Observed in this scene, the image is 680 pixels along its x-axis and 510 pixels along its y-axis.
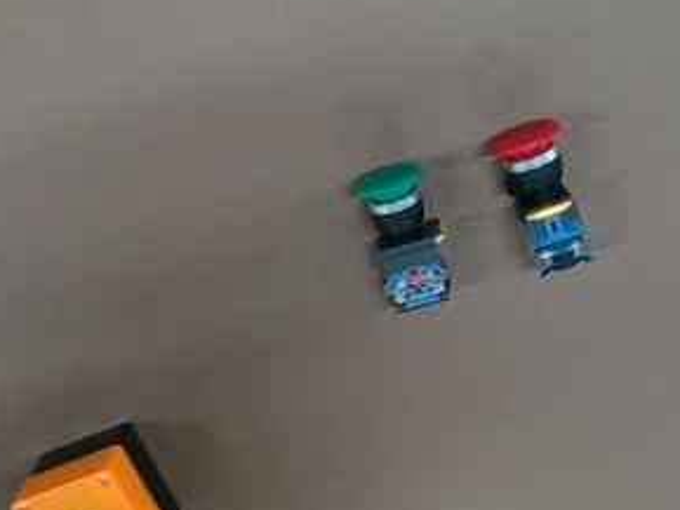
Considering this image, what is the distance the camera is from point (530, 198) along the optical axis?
513 millimetres

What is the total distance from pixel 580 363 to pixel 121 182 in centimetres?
29.8

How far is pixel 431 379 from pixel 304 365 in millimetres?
80

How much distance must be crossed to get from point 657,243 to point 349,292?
0.179 metres

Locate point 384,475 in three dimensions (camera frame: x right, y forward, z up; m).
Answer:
(0.029, 0.596, -0.147)

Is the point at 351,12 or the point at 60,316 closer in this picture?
the point at 351,12

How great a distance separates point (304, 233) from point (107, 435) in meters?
0.189

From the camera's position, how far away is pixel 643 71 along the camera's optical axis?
0.518 m

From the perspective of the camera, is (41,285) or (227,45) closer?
(227,45)

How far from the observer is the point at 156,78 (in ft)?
1.704

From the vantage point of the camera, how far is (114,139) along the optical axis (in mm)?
530

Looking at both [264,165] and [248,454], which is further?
[248,454]

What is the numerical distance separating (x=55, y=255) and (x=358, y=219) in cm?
18.6

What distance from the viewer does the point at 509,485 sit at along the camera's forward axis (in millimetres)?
597

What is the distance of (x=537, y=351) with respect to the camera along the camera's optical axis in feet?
1.862

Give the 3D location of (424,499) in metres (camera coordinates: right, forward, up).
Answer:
(0.056, 0.601, -0.164)

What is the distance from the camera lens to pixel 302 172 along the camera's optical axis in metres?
0.535

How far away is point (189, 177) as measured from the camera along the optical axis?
21.11 inches

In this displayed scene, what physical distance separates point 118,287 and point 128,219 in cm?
4.4

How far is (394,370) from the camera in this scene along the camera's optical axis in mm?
573

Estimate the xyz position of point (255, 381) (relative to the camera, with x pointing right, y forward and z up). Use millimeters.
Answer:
(-55, 576, -81)
